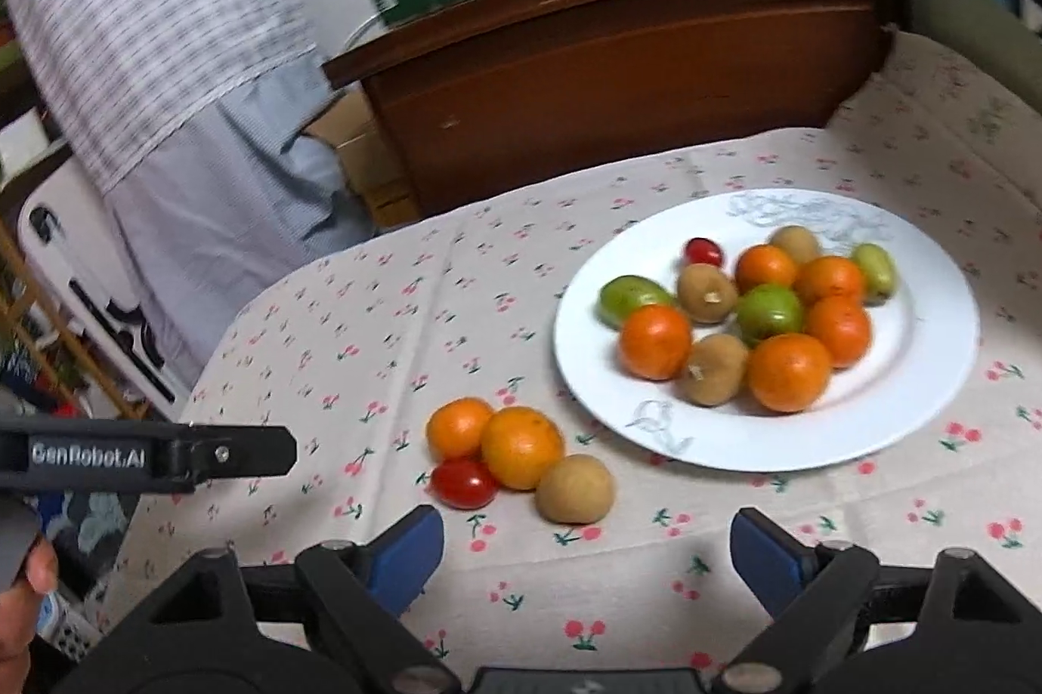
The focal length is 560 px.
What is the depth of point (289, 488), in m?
0.270
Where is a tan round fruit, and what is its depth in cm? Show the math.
Position in the image: (574, 490)
Opposite edges: (536, 489), (615, 489)
Size in the image = 615 - 536 = 79 px
Real size ≈ 2.9 cm
Distance from the camera = focal length · real size / size in the image = 560 · 2.9 / 79 = 20.6 cm
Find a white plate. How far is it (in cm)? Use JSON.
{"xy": [918, 361], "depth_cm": 20.5}
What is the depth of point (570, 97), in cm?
41.4
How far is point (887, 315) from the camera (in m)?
0.234
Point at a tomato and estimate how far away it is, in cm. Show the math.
Position in the image: (465, 483)
Opposite edges: (463, 458), (463, 509)
Size in the image = 509 - 458 = 51 px
Real size ≈ 2.1 cm
Distance from the camera = focal length · real size / size in the image = 560 · 2.1 / 51 = 23.1 cm
